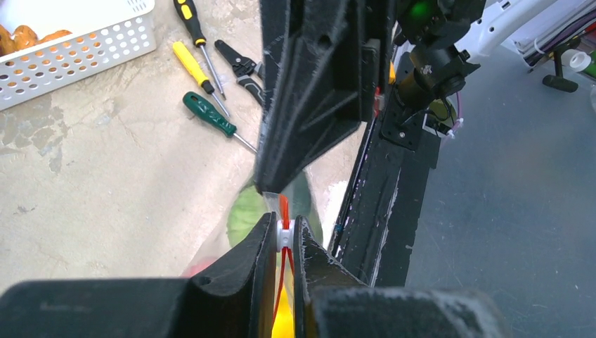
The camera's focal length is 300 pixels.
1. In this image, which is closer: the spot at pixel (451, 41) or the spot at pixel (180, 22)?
the spot at pixel (451, 41)
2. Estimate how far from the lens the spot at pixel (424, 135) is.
52.9 cm
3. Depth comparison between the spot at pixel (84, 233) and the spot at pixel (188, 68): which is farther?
the spot at pixel (188, 68)
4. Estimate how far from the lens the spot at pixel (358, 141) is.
50.1 cm
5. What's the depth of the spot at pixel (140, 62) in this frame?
45.0 cm
